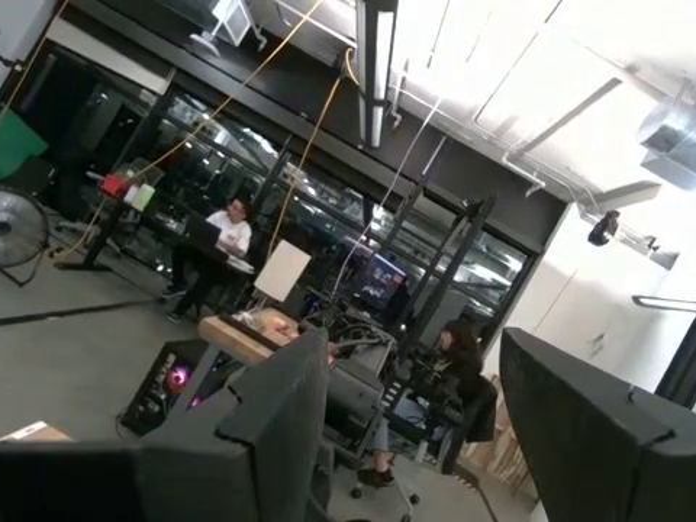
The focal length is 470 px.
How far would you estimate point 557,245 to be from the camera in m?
4.81

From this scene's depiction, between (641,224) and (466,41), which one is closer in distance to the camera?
(466,41)

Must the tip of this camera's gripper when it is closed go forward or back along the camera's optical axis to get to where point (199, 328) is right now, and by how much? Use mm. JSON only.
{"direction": "forward", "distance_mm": 1733}

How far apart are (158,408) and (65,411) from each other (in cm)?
41.8

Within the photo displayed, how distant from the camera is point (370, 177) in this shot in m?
5.11

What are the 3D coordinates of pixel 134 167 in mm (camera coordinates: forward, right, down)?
(4629, -2049, -899)

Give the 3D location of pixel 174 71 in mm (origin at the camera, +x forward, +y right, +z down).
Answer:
(5067, -1823, -2000)

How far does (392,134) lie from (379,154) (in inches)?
10.54

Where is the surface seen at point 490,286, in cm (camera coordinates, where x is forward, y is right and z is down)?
(510.5, 158.3, 28.1)

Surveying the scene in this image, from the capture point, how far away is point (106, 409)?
2469 millimetres

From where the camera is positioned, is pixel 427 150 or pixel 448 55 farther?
pixel 427 150

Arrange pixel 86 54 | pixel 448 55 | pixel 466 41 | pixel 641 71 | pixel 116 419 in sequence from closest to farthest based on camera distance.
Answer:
pixel 116 419
pixel 641 71
pixel 466 41
pixel 448 55
pixel 86 54

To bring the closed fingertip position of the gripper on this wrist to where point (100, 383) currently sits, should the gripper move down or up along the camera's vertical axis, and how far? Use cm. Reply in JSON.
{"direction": "down", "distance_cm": 66.9}

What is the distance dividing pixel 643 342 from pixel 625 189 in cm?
154.4

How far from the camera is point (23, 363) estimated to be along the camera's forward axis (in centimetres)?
249.2

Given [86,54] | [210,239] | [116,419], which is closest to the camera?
[116,419]

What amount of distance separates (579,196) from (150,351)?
13.712 ft

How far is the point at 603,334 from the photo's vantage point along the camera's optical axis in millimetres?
4573

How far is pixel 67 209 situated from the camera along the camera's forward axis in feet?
16.13

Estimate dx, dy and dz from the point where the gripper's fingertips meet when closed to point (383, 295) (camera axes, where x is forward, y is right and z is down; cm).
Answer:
(377.6, 28.4, 26.3)

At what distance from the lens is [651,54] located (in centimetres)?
264.5

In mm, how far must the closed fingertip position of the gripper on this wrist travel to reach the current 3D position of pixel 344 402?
402

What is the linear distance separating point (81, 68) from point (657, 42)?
5.20 meters

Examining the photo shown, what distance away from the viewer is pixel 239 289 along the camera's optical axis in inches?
176.70

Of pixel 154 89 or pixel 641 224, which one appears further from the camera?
pixel 154 89

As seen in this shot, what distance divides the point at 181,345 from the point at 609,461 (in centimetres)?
263.4

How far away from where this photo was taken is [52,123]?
497.6 cm
